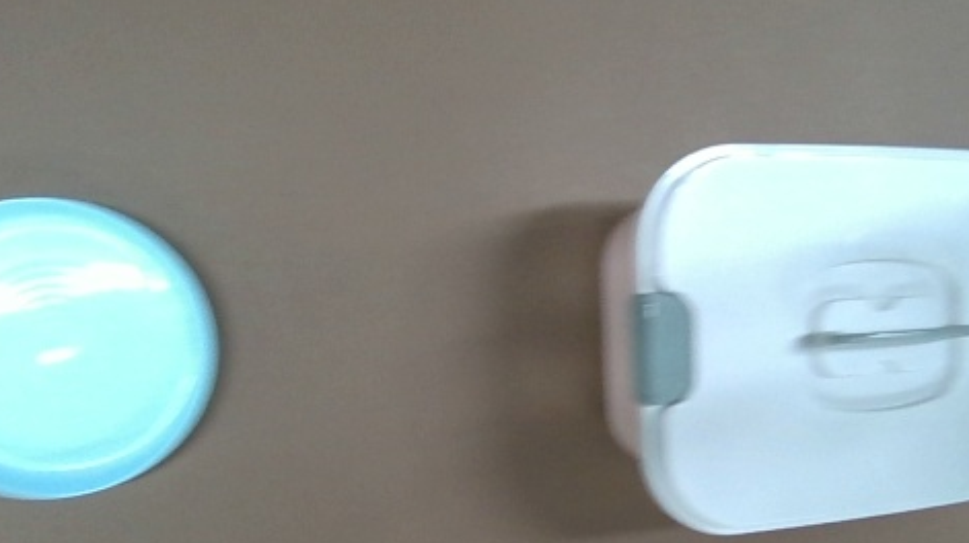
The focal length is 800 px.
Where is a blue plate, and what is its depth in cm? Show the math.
Position in the image: (68, 328)
Endpoints: (68, 200), (68, 496)
Size in the image = 496 - 200 = 296 px
Real size ≈ 18.6 cm
Distance = focal length * real size / size in the image = 800 * 18.6 / 296 = 50.3 cm
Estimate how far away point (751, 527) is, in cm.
49.6
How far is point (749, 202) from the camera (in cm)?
47.3
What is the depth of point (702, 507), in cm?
48.3
